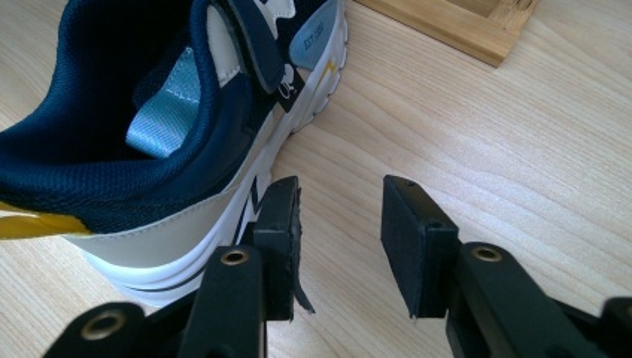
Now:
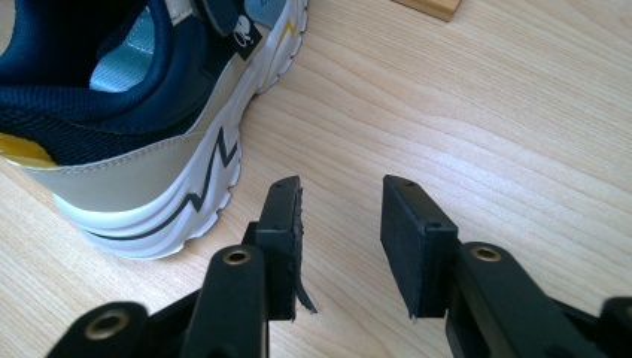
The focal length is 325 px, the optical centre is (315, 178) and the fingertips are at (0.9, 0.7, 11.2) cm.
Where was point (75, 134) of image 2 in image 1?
[113, 209]
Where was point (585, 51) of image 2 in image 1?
out of view
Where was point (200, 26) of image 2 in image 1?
[246, 83]
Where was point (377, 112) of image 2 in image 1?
[417, 162]
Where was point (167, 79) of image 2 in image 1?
[209, 144]
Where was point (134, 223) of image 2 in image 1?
[165, 277]
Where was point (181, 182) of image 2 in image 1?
[212, 236]
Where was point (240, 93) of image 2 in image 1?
[276, 138]
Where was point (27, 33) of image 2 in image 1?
[66, 82]
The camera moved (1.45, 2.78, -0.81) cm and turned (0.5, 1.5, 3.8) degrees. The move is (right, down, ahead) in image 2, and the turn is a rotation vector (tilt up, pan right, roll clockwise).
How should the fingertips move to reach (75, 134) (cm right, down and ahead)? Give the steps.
In image 1: (113, 209)
Lens distortion: small
Corrected for the turn = (113, 209) rotated by (-0.5, -1.5, -3.8) degrees = (103, 226)
Shift in y = 226 − 134 = 92 px
Pixels from centre = 226 − 178 = 48 px
Depth = (focal length × move down − pixels from centre × move ahead) ÷ shift = (325 × 2.78 − 48 × (-0.81)) ÷ 92 = (903.5 − (-38.88)) ÷ 92 = 942.38 ÷ 92 = 10.2 cm
Right of the camera = (x − centre x) × depth ÷ focal length = (75 − 315) × 10.2 ÷ 325 = -7.5 cm
Down from the camera = (y − centre y) × depth ÷ focal length = (134 − 178) × 10.2 ÷ 325 = -1.4 cm
Offset = (right, down, depth) − fingertips = (-7.5, -1.4, 10.2) − (0.9, 0.7, 11.2) = (-8.4, -2.1, -1.0) cm
Is that point where the fingertips would close? no
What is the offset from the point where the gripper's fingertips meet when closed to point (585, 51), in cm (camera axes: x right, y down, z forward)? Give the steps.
In image 1: out of view, so can't triangulate
Depth by eye ≈ 19.0 cm
Right of the camera = (x − centre x) × depth ÷ focal length = (585 − 315) × 19.0 ÷ 325 = 15.8 cm
Down from the camera = (y − centre y) × depth ÷ focal length = (51 − 178) × 19.0 ÷ 325 = -7.4 cm
Offset = (right, down, depth) − fingertips = (15.8, -7.4, 19.0) − (0.9, 0.7, 11.2) = (14.9, -8.1, 7.8) cm
Is that point where the fingertips would close? no
